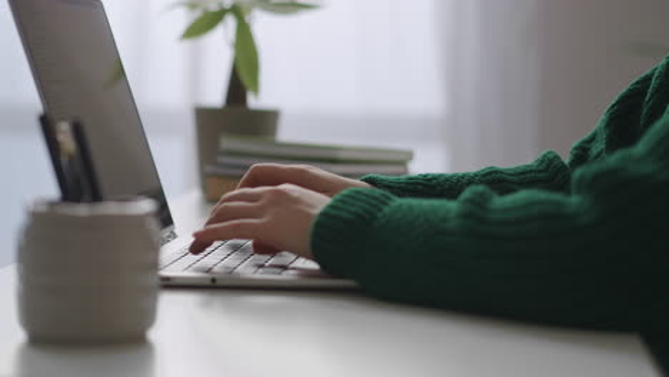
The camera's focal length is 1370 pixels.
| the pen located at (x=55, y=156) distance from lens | 0.972 m |
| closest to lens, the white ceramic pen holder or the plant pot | the white ceramic pen holder |
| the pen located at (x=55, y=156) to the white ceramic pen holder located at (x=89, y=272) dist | 0.104 m |
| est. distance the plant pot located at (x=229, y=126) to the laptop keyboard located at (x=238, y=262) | 0.791 m |
